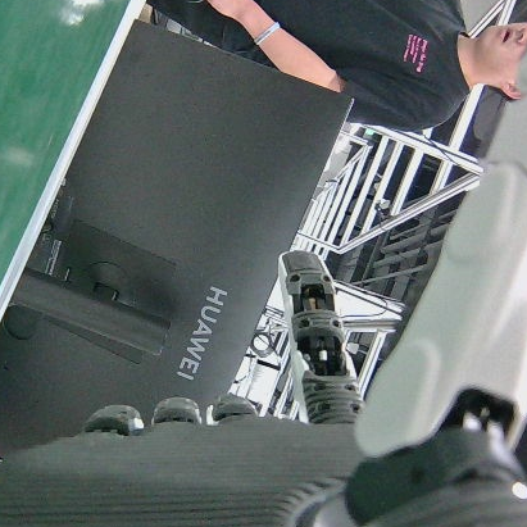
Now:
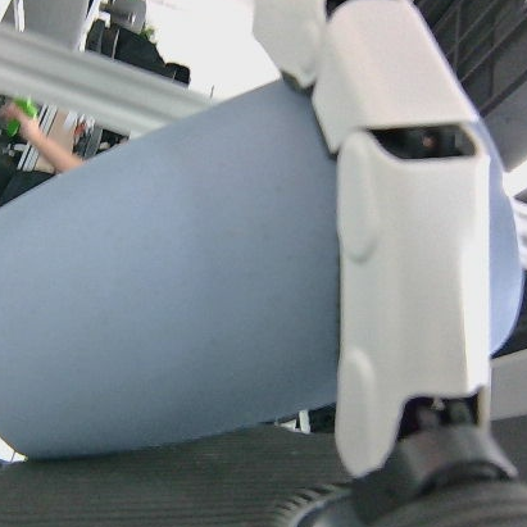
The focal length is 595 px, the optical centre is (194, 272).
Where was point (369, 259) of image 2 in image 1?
moved
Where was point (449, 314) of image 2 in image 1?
moved
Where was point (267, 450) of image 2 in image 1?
on the gripper
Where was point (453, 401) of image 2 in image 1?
on the gripper
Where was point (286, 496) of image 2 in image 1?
on the gripper
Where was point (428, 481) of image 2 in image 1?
on the gripper
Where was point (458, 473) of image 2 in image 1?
on the gripper
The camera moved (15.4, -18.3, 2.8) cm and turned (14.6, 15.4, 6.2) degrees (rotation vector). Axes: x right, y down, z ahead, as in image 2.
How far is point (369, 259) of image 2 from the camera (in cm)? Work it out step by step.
Match in image 1: it moved, so can't triangulate
Depth ≈ 8.0 cm
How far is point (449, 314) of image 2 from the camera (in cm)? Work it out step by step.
Match in image 1: it moved, so can't triangulate
Depth ≈ 7.4 cm
